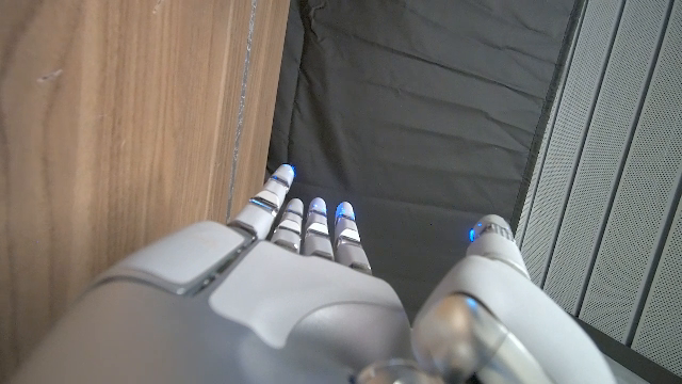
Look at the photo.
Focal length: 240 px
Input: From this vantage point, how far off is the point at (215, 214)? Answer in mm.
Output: 340
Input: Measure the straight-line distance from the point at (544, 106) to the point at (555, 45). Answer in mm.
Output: 158
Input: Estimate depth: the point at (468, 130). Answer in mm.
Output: 694
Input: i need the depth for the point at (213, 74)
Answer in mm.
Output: 265
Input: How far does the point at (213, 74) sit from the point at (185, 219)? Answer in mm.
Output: 152
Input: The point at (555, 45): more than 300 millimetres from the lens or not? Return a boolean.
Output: True
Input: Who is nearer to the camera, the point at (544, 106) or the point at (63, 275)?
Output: point at (63, 275)
